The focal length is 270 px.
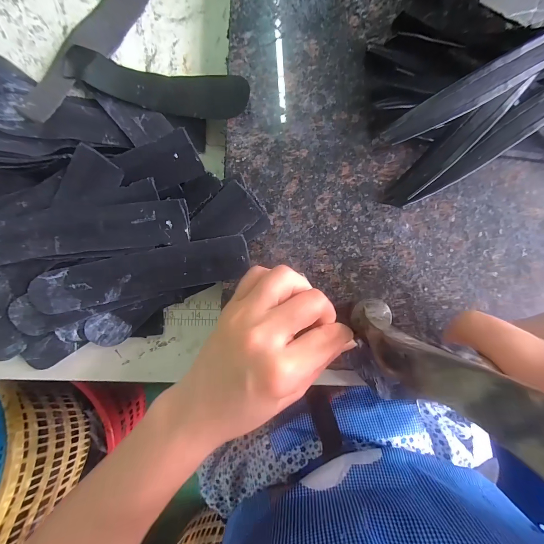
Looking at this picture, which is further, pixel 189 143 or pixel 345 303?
pixel 345 303

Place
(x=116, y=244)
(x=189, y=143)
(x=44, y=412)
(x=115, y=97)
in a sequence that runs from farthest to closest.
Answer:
(x=44, y=412) → (x=115, y=97) → (x=116, y=244) → (x=189, y=143)

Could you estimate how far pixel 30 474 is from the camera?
60.6 cm

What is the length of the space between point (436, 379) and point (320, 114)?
0.208 m

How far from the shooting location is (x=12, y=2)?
25.1 centimetres

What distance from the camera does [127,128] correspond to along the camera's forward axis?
0.782 ft

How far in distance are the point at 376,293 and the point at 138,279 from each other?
0.648 feet

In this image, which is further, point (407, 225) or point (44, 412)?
point (44, 412)

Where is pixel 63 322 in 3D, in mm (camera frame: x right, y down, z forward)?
(-179, 43, 232)

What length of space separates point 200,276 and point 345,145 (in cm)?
16.0

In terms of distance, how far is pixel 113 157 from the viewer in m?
0.205

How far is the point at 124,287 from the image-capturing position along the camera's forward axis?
8.92 inches

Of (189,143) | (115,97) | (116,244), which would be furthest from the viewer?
(115,97)

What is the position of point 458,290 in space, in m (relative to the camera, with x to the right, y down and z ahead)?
(0.150, 0.015, 0.220)

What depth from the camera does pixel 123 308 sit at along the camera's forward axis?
0.233m

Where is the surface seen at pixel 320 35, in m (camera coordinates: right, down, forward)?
(0.039, -0.194, 0.221)

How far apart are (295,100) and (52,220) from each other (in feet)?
0.734

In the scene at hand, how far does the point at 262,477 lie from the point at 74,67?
45.0 centimetres

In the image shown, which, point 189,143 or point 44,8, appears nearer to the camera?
point 189,143

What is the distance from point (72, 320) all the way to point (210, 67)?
0.845 ft

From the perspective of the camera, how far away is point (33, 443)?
623 mm

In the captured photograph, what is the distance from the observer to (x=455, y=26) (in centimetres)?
21.8

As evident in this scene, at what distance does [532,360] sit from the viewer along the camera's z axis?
0.416ft
